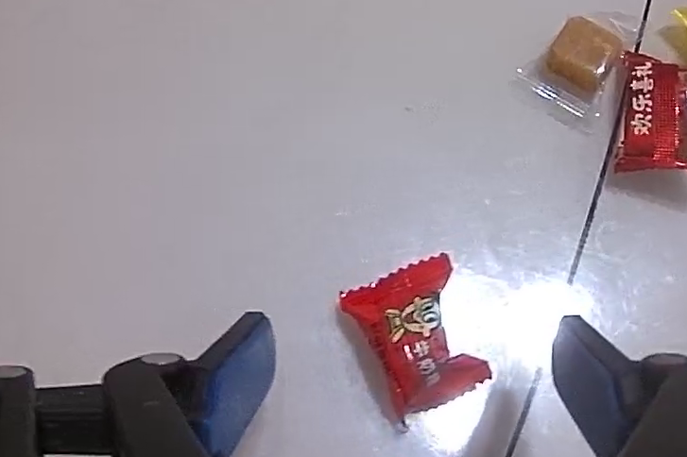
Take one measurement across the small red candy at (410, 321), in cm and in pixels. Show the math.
Actual span ≈ 3.9 cm
Edge pixels: (389, 274), (447, 403)
Span in pixels = √((447 - 389)² + (403 - 274)²) = 141 px
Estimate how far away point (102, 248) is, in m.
0.20
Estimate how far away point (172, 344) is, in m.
0.18
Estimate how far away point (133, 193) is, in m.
0.20
